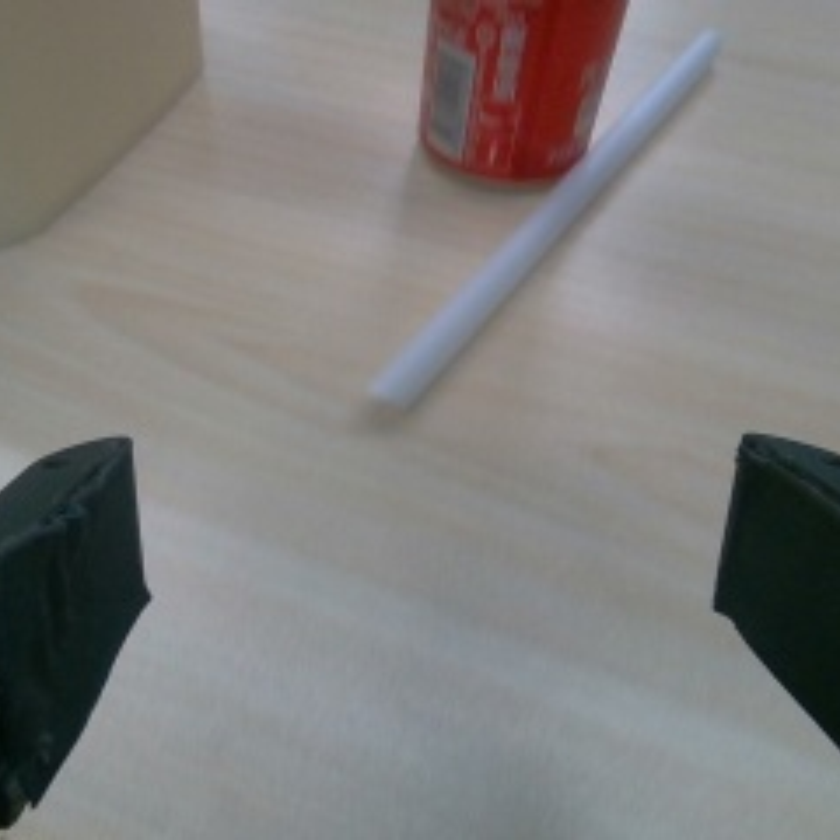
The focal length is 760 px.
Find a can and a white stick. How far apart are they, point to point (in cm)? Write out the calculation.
Can: pixel (516, 61), depth ≈ 21.8 cm
White stick: pixel (446, 337), depth ≈ 20.5 cm
Gap across the image ≈ 8.4 cm
Depth gap = 21.8 - 20.5 = 1.3 cm
Distance = sqrt(gap across the image^2 + depth gap^2) = sqrt(8.4^2 + 1.3^2) = 8.5 cm
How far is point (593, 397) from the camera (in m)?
0.196
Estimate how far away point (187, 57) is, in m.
0.272
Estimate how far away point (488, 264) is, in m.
0.223
